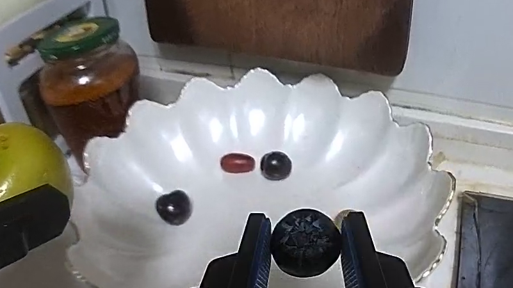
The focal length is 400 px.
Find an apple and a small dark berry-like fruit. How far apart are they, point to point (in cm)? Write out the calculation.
Apple: at (15, 166), depth ≈ 10.8 cm
Small dark berry-like fruit: at (305, 242), depth ≈ 11.1 cm
Gap in the image plane ≈ 10.1 cm
Depth gap = 11.1 - 10.8 = 0.3 cm
Total distance = √(gap in the image plane² + depth gap²) = √(10.1² + 0.3²) = 10.1 cm
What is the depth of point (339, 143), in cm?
37.0
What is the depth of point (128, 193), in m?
0.31
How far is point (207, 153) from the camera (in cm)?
36.9
